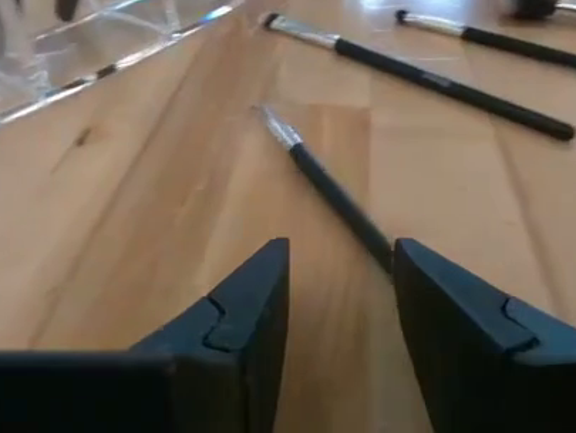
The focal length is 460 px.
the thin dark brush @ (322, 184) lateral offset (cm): left by 0.4
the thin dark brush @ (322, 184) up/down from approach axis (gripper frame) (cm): up by 0.6
